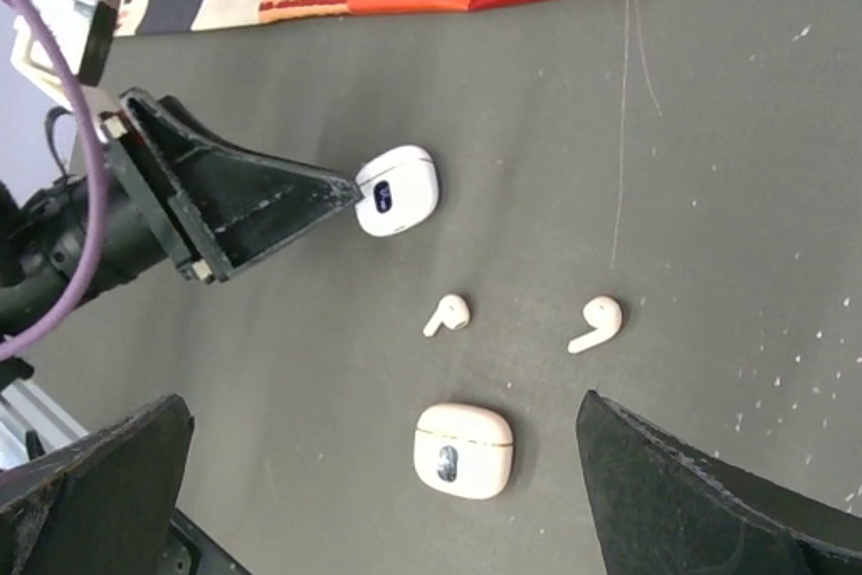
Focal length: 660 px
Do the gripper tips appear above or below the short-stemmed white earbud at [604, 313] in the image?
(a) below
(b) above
(a)
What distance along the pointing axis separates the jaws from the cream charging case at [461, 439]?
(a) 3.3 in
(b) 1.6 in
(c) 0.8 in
(a)
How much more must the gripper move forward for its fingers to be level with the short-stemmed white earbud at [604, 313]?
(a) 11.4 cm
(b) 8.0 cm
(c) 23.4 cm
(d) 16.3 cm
(a)
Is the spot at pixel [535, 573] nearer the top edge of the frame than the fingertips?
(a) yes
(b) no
(b)
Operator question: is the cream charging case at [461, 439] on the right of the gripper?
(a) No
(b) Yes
(b)
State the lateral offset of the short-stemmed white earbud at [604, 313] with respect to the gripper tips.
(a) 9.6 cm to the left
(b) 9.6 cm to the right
(b)
